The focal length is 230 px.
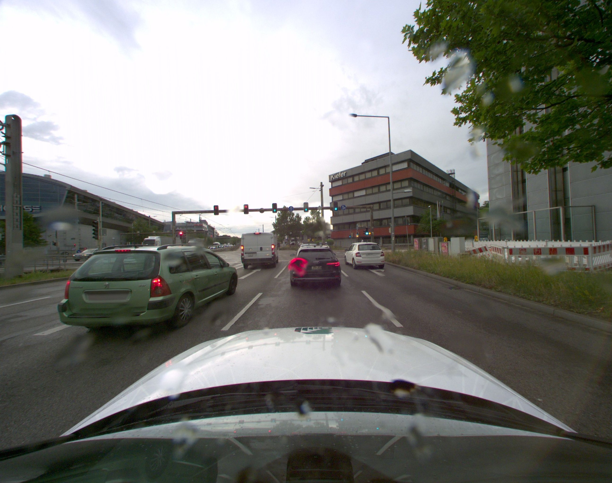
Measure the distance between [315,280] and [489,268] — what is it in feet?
20.2

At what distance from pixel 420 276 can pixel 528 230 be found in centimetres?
1981

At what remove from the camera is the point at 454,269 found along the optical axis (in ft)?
29.0

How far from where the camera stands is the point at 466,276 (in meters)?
7.92

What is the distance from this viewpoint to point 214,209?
24824mm

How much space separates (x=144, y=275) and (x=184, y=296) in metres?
0.91

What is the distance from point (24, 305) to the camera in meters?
6.05

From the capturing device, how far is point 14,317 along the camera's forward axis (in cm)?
508

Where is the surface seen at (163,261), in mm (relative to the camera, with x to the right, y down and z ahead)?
(-2494, 366, 3888)

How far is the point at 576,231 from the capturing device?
16.3m

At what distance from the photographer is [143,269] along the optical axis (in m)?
3.72

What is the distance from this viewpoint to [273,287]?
7801mm

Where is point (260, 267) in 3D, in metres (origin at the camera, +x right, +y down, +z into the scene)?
(-3.16, 1.72, 14.45)

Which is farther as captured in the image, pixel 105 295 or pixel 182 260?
pixel 182 260

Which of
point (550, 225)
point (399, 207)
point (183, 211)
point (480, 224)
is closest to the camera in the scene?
point (550, 225)

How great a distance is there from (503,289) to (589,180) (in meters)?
17.4

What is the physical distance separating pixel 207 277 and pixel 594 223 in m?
23.5

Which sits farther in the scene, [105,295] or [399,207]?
[399,207]

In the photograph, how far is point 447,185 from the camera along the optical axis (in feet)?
214

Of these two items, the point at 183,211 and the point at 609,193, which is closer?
the point at 609,193

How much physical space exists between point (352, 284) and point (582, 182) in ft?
65.4

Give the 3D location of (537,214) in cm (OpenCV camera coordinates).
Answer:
(1877, -211, 1887)

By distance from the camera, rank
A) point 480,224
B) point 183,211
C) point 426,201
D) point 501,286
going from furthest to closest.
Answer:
point 426,201 > point 183,211 > point 480,224 > point 501,286
